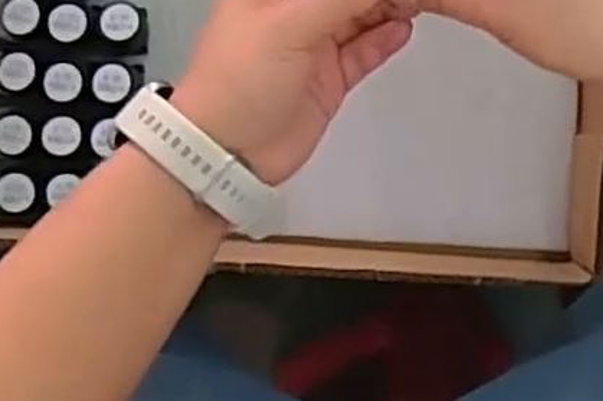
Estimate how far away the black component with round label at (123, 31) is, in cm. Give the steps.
Edge pixels: (93, 28), (148, 28)
True span ≈ 3.1 cm
Span in the image = 148 - 93 = 55 px
Focal length ≈ 960 px
Depth = focal length · true span / span in the image = 960 · 3.1 / 55 = 54.1 cm
